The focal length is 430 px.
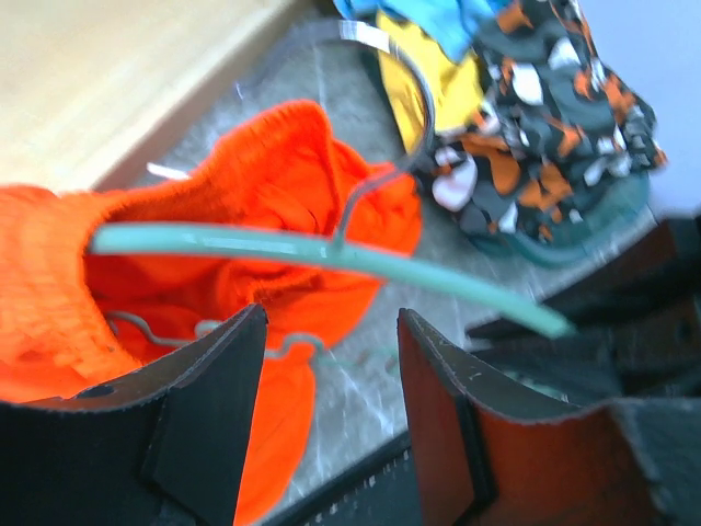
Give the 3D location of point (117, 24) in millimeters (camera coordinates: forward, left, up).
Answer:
(379, 207, 216)

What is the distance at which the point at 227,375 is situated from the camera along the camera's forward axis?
4.12 inches

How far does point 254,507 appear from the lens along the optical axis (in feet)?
1.01

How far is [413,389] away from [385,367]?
285mm

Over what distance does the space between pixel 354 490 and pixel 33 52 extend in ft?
1.46

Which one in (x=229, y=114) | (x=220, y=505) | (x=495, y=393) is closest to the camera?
(x=495, y=393)

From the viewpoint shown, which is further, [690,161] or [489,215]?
[690,161]

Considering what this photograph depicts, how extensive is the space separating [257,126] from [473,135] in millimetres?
166

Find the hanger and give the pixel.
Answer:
(330, 255)

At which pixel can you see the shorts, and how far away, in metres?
[253, 186], 0.314 metres

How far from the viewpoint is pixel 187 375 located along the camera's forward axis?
0.09 m

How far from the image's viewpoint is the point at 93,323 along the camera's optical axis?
159mm

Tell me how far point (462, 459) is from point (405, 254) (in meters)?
0.33

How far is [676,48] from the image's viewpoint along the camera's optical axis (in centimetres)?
55.0

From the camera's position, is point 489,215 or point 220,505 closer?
point 220,505

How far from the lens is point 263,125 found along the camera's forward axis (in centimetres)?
30.7

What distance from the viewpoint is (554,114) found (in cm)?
34.6

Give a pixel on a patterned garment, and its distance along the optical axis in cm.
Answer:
[548,122], 31.1 cm

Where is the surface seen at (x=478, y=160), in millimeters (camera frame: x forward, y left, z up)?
(353, -106, 87)

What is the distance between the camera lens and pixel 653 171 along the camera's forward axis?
471 millimetres
